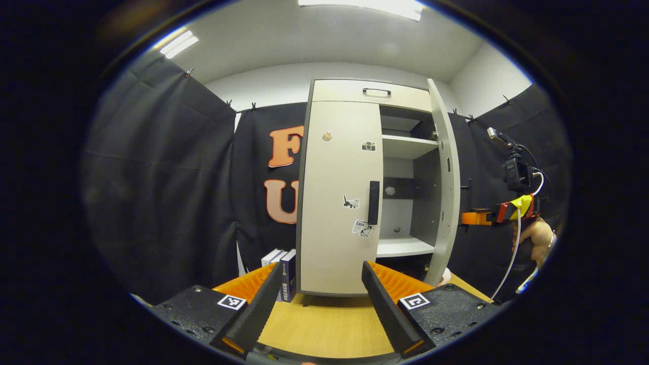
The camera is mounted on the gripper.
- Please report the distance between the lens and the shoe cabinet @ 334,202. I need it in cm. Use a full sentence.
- The estimated depth of the shoe cabinet @ 334,202 from the camera is 51.4 cm.
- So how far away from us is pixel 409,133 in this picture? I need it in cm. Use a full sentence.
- The camera sees pixel 409,133 at a depth of 75.4 cm.
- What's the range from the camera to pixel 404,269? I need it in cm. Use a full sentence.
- In camera coordinates, pixel 404,269 has a depth of 61.6 cm.
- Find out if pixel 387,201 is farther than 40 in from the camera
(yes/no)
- No
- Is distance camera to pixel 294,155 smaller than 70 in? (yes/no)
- Yes
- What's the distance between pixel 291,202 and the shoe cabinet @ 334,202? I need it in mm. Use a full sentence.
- The actual distance between pixel 291,202 and the shoe cabinet @ 334,202 is close to 575 mm.
